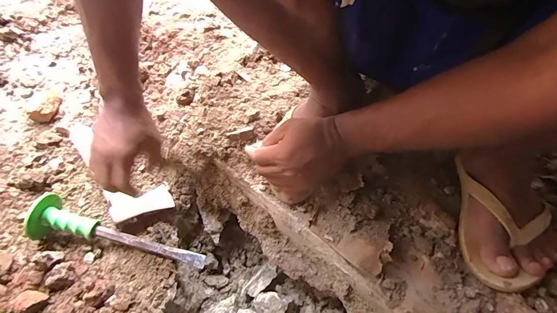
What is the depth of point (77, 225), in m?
0.502
